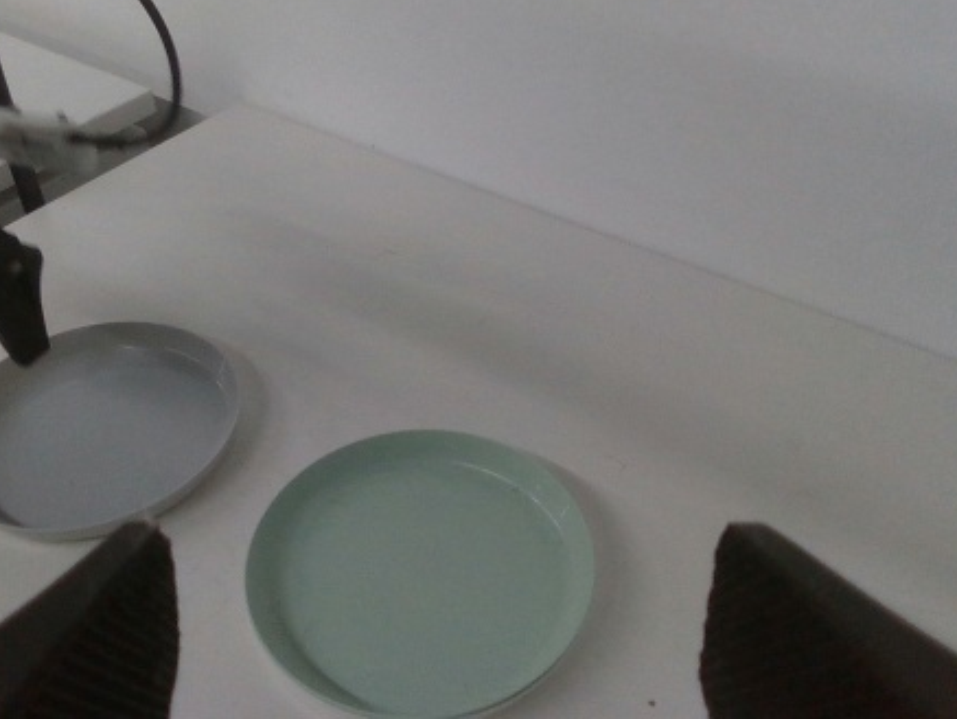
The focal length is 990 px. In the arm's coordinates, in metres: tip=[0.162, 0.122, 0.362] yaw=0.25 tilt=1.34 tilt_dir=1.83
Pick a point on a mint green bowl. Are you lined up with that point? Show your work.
Mint green bowl: at (419, 568)
Going straight down, the gripper lands: below the image
Offset right in the image ≈ -0.014 m
Offset up in the image ≈ 0.297 m
Image right, in the arm's axes = (cos(yaw), sin(yaw)) = (cos(0.25), sin(0.25)) = (0.969, 0.247)
Image up, in the arm's axes = (-sin(yaw), cos(yaw)) = (-0.247, 0.969)
Move = offset right · image right + offset up · image up = -0.014 · (0.969, 0.247) + 0.297 · (-0.247, 0.969) = (-0.087, 0.284) m
New position = tip + move = (0.162, 0.122) + (-0.087, 0.284) = (0.075, 0.406) m
Distance to move = √((-0.087)² + 0.284²) = 0.297 m
Lined up (within 0.02 m)? 0.297 ≥ 0.02, so no
